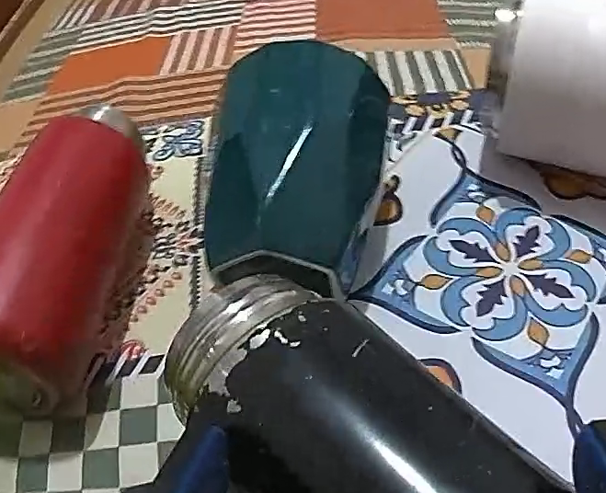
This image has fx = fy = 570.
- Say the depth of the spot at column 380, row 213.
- about 24.2 centimetres
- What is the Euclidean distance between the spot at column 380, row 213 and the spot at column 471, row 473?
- about 15.4 centimetres
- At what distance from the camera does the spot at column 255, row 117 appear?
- about 19.3 centimetres
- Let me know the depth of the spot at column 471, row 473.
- about 10.0 centimetres
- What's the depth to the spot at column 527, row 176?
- about 24.7 centimetres
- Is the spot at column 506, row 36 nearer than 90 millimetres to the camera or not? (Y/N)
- N
